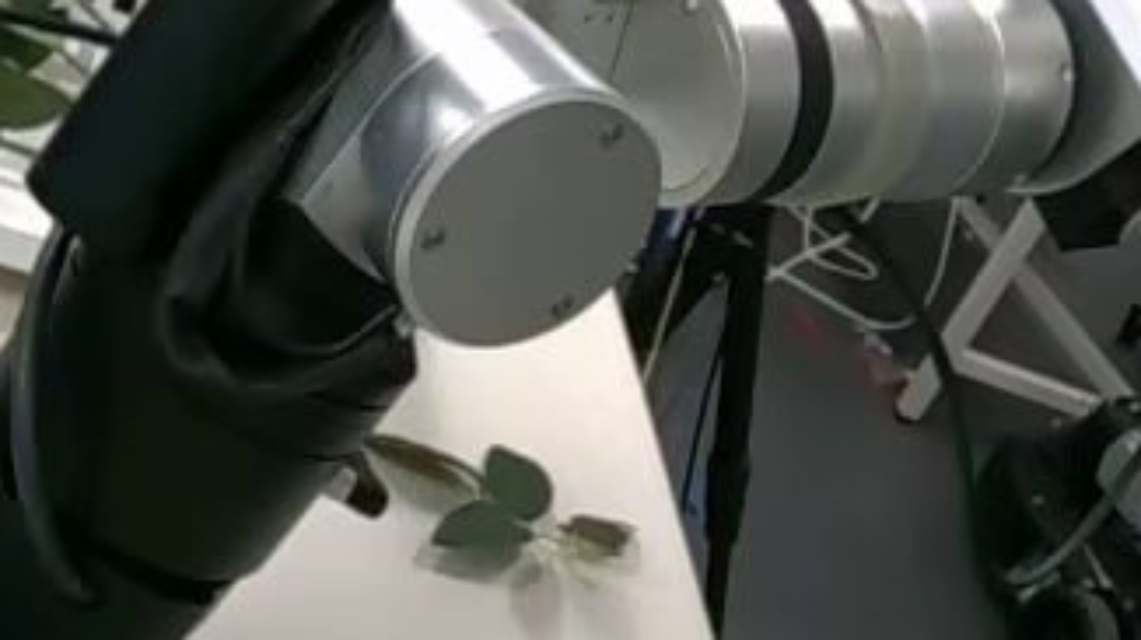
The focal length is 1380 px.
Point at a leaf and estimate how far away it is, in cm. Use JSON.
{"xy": [526, 491], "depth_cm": 66.0}
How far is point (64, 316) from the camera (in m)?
0.31
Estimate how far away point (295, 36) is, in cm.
28.9
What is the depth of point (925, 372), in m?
2.85
